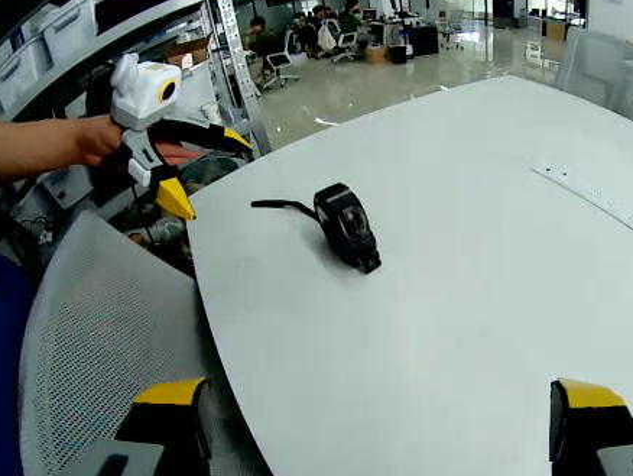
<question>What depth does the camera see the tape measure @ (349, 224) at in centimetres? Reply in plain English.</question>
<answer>The tape measure @ (349, 224) sits about 35.6cm away.</answer>
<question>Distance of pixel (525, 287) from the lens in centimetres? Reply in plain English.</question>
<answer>Looks like 28.6cm.</answer>
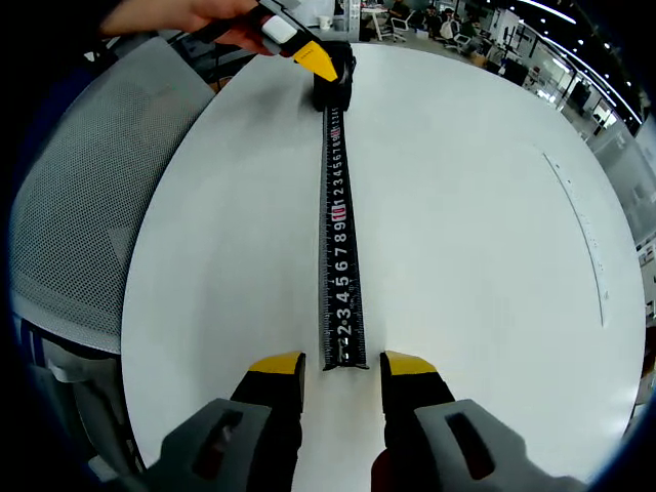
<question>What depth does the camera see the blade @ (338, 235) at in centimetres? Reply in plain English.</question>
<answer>The blade @ (338, 235) sits about 14.2cm away.</answer>
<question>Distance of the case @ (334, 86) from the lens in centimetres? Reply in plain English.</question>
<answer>Looks like 19.2cm.</answer>
